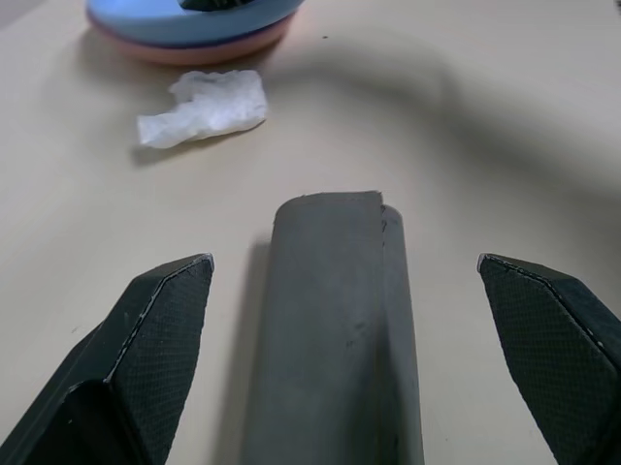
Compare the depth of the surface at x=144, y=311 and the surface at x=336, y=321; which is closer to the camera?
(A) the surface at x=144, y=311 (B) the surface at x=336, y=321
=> A
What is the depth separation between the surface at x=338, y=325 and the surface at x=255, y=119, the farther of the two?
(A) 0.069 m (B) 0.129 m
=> B
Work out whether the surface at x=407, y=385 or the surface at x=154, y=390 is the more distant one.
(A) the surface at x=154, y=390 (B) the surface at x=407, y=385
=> B
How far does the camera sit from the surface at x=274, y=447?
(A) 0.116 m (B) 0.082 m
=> A
